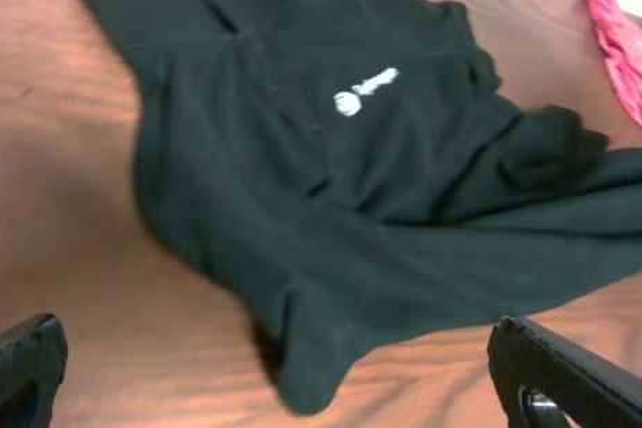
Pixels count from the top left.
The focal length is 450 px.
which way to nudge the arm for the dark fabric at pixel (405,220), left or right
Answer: That's right.
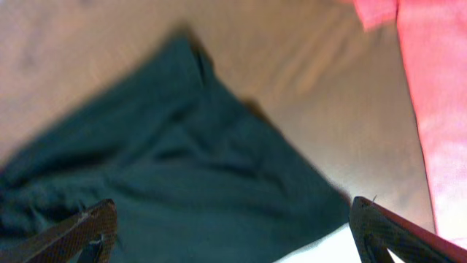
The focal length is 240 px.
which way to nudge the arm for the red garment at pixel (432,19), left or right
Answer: That's right.
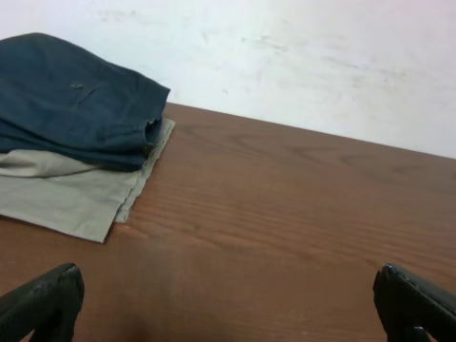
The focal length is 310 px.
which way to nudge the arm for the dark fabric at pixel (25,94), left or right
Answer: That's left.
